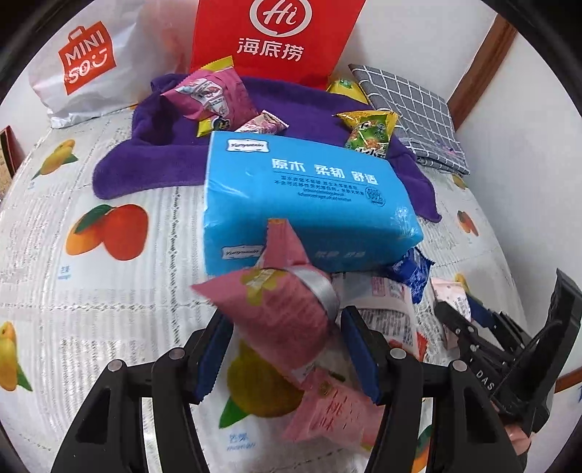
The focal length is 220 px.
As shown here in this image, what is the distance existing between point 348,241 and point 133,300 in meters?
0.146

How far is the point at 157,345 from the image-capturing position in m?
0.113

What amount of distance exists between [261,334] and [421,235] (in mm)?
134

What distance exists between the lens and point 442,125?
1.312 ft

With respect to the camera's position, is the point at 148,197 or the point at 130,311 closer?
the point at 130,311

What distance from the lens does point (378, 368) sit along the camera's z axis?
2.63 inches

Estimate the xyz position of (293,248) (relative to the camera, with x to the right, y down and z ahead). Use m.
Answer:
(0.003, -0.002, 0.103)

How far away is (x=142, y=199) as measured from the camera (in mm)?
157

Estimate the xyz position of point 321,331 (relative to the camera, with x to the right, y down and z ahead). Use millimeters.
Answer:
(15, 34, 92)

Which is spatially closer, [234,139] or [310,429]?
[310,429]

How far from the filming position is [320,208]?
121mm

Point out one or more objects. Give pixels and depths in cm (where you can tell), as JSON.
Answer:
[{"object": "blue tissue pack", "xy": [309, 204], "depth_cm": 12.0}, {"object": "worktop", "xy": [91, 309]}, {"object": "pink pack", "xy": [280, 309], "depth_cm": 8.2}]

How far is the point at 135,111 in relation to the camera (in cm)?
14.8

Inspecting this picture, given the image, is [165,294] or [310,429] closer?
[310,429]

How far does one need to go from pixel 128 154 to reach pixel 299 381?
0.671 feet

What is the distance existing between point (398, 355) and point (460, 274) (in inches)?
9.37

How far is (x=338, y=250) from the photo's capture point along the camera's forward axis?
0.142 m

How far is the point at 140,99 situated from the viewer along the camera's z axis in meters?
0.218
